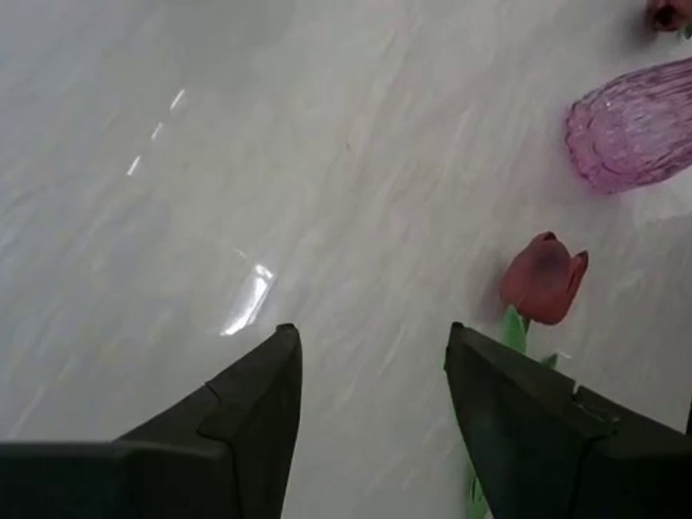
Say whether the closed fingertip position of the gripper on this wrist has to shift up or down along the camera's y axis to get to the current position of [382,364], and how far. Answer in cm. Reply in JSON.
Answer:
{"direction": "down", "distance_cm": 3.3}

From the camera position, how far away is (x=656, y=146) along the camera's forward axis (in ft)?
0.87

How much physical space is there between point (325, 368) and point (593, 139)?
213mm

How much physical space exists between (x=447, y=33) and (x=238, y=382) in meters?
0.27

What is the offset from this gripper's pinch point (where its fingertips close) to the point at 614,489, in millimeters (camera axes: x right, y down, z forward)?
(23, 6, -57)

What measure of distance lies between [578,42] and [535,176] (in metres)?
0.11

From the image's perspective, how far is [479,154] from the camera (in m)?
0.28

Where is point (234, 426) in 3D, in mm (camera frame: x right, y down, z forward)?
(-15, 22, 61)

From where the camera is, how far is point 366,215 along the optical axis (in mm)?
243

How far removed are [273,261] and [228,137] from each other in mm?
62

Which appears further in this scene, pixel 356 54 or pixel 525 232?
pixel 525 232

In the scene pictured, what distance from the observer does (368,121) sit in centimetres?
25.0

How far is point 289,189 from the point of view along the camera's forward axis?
9.02 inches

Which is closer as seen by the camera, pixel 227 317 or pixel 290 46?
pixel 227 317

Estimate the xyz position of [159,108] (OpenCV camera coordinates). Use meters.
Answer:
(-0.085, -0.068, 0.210)

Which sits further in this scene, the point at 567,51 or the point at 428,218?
the point at 567,51

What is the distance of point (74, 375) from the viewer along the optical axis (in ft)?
0.61

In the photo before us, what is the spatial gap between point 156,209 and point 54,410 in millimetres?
91

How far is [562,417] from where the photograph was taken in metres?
0.06

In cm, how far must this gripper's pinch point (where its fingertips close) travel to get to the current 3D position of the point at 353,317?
12.5

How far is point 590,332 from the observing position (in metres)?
0.29

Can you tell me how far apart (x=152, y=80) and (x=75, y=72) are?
0.03m

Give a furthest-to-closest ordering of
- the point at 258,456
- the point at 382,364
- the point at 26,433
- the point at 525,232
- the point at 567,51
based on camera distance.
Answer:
the point at 567,51 → the point at 525,232 → the point at 382,364 → the point at 26,433 → the point at 258,456

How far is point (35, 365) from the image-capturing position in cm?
18.1

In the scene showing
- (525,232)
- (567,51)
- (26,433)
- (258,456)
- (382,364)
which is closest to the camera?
(258,456)

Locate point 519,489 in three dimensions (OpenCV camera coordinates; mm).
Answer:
(28, 37, 74)

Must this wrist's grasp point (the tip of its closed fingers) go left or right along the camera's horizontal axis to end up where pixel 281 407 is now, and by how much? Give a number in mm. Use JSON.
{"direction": "left", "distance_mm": 19}
